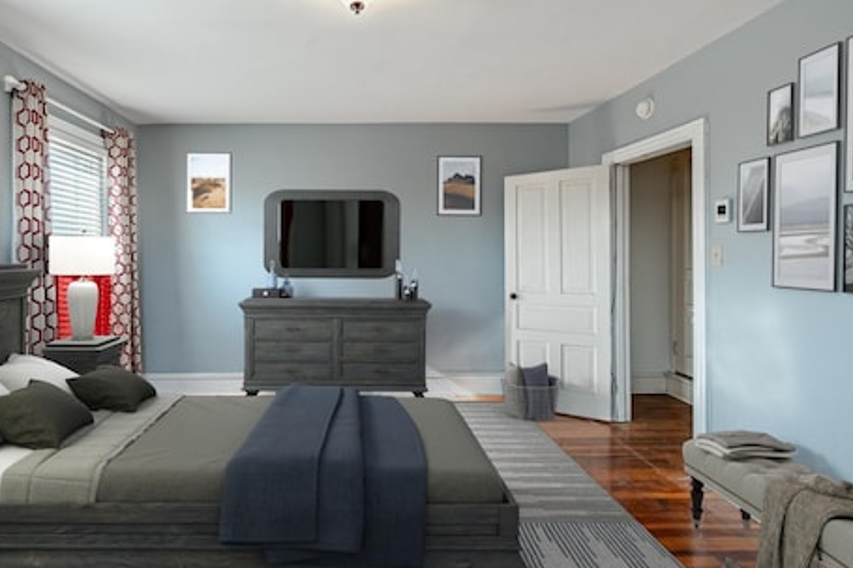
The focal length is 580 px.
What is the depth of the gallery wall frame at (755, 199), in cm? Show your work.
Edge pixels: (755, 159), (752, 232)
Real size: about 38.4 cm
Apparent size = sqrt((755 - 752)^2 + (232 - 159)^2) = 73 px
Depth = focal length * real size / apparent size = 580 * 38.4 / 73 = 305.1 cm
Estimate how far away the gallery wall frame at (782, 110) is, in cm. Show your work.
Edge pixels: (780, 86), (780, 144)
Real size: about 28.8 cm
Apparent size = 144 - 86 = 58 px
Depth = focal length * real size / apparent size = 580 * 28.8 / 58 = 288.0 cm
